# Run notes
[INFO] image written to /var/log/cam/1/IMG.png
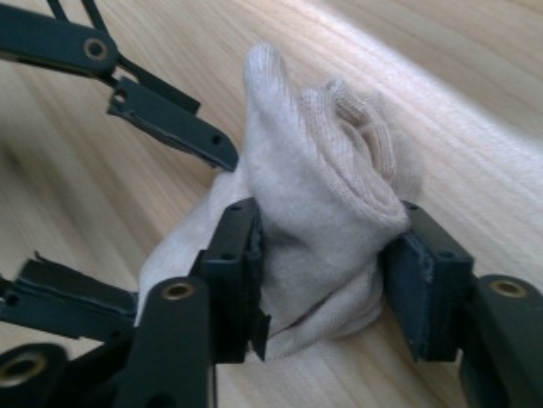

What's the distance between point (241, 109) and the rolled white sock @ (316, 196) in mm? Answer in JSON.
{"result_mm": 76}
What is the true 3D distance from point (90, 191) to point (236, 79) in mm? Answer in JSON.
{"result_mm": 78}
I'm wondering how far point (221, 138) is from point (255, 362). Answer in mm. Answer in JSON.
{"result_mm": 70}
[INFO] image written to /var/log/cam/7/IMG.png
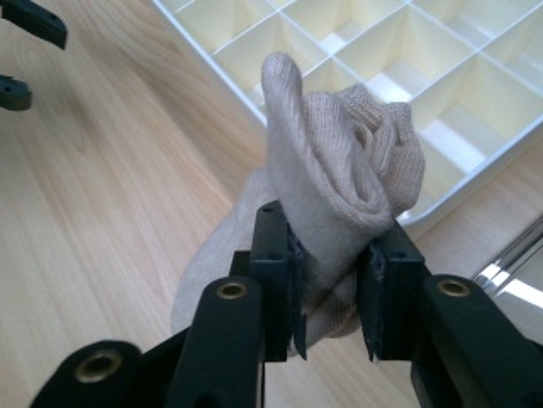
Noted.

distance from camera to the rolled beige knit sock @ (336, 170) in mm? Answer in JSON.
{"result_mm": 77}
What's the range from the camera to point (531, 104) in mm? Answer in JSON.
{"result_mm": 195}
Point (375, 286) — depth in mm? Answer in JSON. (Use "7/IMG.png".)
{"result_mm": 75}
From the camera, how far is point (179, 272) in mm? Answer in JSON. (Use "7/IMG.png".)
{"result_mm": 245}
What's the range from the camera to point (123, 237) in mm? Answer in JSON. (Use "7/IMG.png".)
{"result_mm": 265}
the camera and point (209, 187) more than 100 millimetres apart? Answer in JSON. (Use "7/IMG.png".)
{"result": true}
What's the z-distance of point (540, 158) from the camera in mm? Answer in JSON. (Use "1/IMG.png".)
{"result_mm": 97}
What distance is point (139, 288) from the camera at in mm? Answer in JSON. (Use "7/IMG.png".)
{"result_mm": 247}
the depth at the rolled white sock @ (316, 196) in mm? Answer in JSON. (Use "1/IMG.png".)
{"result_mm": 72}
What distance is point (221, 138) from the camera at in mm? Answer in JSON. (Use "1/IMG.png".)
{"result_mm": 106}
